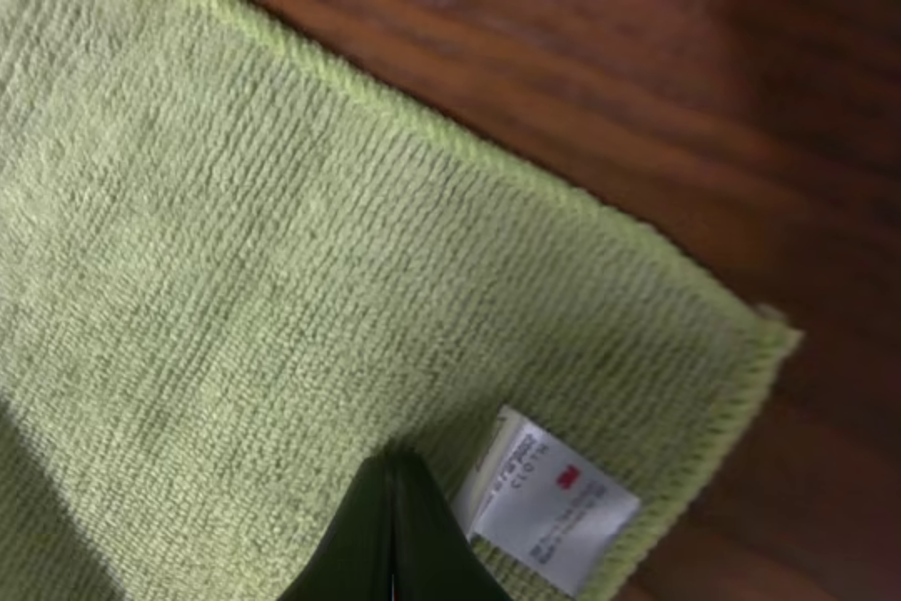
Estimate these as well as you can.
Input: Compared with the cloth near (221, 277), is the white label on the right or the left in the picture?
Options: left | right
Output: right
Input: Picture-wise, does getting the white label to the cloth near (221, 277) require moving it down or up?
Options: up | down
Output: up
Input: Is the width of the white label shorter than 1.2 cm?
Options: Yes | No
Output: No
